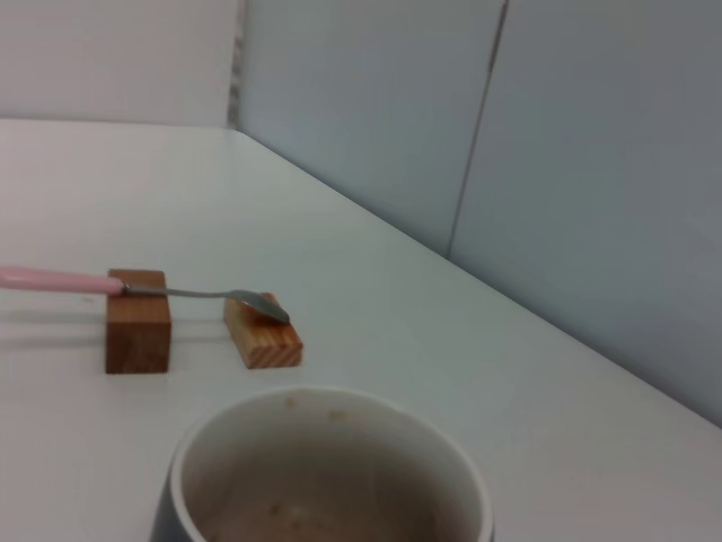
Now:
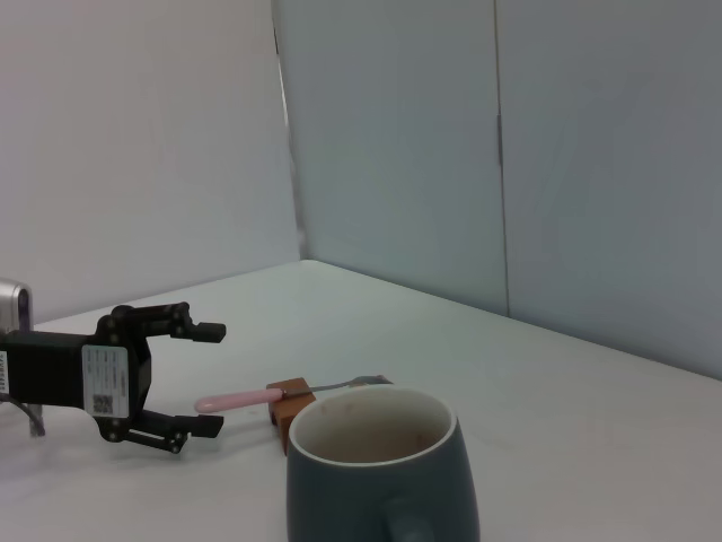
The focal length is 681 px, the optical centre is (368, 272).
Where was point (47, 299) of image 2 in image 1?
out of view
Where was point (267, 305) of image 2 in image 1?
[168, 170]
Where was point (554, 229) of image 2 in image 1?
[533, 167]
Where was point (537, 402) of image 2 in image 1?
[457, 375]
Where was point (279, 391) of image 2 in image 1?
[119, 282]
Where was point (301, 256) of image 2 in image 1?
[228, 124]
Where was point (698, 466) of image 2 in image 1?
[641, 516]
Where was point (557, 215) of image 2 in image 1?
[543, 150]
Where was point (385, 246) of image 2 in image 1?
[328, 138]
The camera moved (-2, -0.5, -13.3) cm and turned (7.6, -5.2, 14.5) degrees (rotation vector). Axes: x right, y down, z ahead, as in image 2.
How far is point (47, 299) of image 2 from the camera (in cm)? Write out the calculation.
Match in image 1: out of view, so can't triangulate
Depth by eye ~ 83.6 cm
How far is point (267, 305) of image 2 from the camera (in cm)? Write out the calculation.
Match in image 1: (168, 170)
Lens distortion: small
With the camera's turn undone = (168, 170) rotated by (-7.6, 5.2, -14.5) degrees = (227, 305)
Parallax in x = 227 - 267 = -40 px
Pixels from centre = 227 - 368 = -141 px
Depth = (focal length * move right - pixels from centre * move ahead) / parallax = (681 * (-2) - (-141) * (-13.3)) / (-40) = (-1362 - 1875.3) / (-40) = -3237.3 / (-40) = 80.9 cm
